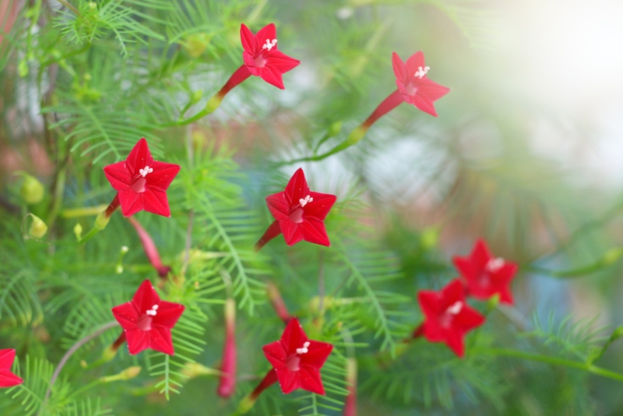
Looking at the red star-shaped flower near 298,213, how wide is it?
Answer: 2.0 cm
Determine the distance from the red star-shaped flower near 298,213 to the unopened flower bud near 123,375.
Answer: 6.8 cm
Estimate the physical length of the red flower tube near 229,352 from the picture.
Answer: 3.0 cm
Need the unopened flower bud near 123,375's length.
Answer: 1.1 cm
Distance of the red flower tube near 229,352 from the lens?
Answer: 25.4 cm
